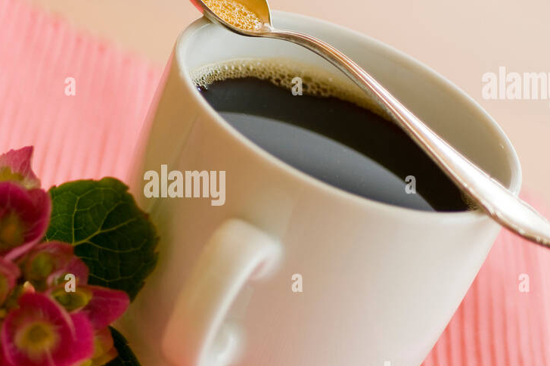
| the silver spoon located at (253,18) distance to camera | 32.8 cm |
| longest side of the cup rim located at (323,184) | 8.1 cm |
